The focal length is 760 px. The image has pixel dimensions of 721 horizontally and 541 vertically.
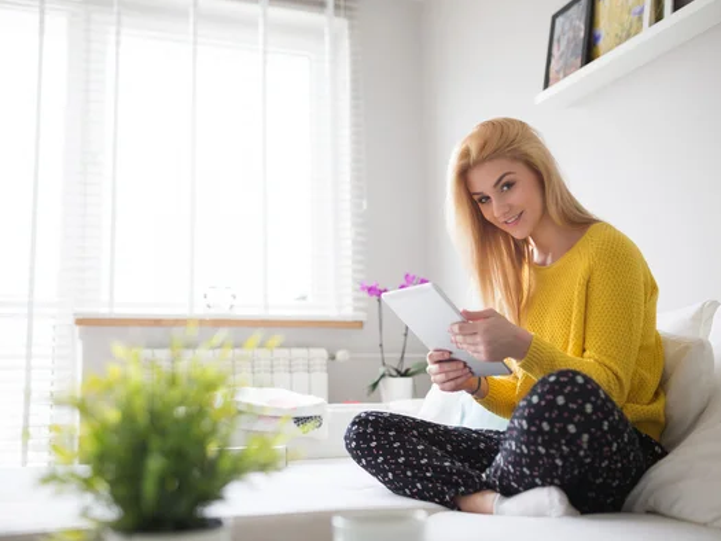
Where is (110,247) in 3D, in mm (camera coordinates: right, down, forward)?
(-1039, -94, 3184)

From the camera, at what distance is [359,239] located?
3.58 metres

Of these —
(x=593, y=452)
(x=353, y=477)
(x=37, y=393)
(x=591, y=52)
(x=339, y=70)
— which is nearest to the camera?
(x=593, y=452)

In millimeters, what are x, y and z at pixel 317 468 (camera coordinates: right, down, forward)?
(-112, 523, 2014)

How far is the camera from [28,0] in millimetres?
3231

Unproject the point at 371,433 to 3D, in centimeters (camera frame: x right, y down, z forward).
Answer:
(2, 33, 155)

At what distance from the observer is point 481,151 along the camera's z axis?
1.71m

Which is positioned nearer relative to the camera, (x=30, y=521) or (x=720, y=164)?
(x=30, y=521)

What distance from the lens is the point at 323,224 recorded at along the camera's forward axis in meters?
3.59

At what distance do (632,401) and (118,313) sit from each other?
2.24m

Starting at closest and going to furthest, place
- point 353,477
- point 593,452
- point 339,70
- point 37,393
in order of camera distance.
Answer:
point 593,452, point 353,477, point 37,393, point 339,70

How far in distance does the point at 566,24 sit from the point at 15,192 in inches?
88.5

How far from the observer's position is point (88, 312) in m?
3.10

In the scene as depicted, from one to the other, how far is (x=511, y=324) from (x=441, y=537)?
16.9 inches

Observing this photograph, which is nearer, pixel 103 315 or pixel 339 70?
pixel 103 315

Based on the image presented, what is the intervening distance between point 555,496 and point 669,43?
55.5 inches

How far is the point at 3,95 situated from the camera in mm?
3191

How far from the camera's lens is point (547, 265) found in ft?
5.59

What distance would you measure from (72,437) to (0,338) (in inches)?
105

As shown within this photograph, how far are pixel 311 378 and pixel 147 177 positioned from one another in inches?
44.2

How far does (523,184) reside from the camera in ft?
5.57

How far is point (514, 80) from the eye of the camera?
2.99m

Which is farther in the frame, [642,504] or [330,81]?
[330,81]
